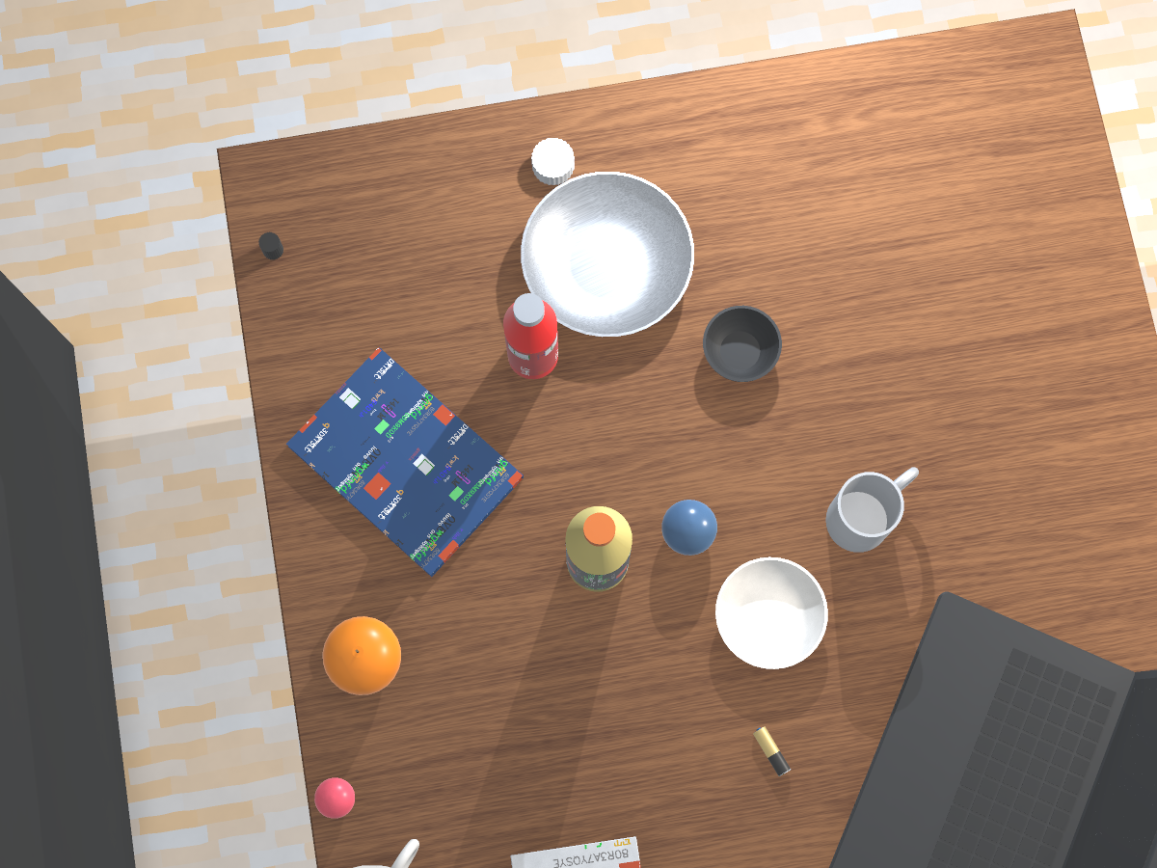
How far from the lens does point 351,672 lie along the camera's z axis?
6.089ft

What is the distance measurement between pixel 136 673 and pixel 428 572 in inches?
31.19

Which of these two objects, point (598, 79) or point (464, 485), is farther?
point (598, 79)

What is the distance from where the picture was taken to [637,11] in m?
2.776

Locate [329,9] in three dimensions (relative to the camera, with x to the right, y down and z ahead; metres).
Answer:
(-0.366, -0.624, 2.777)

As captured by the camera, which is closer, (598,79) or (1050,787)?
(1050,787)

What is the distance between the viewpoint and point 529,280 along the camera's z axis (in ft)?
6.502

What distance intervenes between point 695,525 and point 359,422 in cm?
36.7

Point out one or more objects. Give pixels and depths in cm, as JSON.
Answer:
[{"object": "laptop", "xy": [1009, 755], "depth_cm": 189.1}, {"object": "battery", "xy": [771, 751], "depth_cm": 189.1}]

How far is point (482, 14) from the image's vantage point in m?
2.775

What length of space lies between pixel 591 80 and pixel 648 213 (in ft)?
2.581

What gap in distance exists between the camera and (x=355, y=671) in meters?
1.855

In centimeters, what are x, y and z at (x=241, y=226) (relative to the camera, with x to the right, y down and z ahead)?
(-36.2, -22.3, 203.0)

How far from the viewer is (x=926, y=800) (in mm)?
1882

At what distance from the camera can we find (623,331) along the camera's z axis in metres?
1.971

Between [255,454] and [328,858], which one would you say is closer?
[328,858]

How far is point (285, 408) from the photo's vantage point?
1985 millimetres

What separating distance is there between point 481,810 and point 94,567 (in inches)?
35.02
